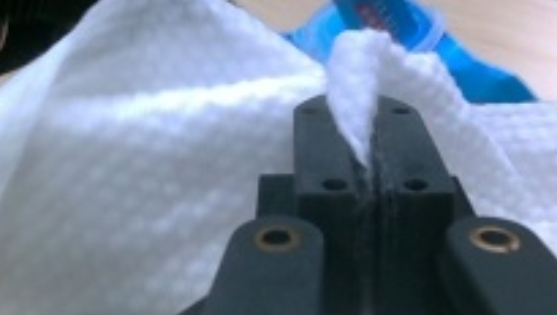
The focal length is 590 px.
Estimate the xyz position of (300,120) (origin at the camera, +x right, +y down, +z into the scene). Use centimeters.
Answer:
(0.4, -0.6, 9.5)

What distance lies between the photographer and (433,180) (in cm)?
7.8

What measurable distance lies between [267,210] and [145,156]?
1.11 inches

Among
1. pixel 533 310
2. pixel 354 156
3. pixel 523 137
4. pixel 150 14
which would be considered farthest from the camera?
pixel 523 137

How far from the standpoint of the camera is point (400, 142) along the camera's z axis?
0.087 metres

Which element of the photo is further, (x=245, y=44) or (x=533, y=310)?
(x=245, y=44)

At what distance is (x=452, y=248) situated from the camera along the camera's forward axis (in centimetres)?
6.8

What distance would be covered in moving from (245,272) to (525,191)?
89mm

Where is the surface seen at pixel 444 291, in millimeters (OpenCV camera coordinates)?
(21, 17, 74)

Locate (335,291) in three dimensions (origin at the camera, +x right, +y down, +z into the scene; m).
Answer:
(0.008, 0.017, 0.079)

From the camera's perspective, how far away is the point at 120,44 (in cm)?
10.6

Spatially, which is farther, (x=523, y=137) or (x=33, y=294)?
(x=523, y=137)

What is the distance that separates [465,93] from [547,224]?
0.177m

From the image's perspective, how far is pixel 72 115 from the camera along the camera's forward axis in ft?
0.331

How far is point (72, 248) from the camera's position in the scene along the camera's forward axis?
3.95 inches

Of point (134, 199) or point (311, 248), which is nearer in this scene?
point (311, 248)

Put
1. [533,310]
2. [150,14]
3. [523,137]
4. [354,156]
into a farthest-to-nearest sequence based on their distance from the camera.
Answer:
[523,137] → [150,14] → [354,156] → [533,310]

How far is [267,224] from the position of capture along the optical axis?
72mm

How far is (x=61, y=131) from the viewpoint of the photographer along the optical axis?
0.100m

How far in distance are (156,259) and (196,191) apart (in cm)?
1.3

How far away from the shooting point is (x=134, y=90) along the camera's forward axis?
10.6cm

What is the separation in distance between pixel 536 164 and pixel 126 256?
9.0 cm
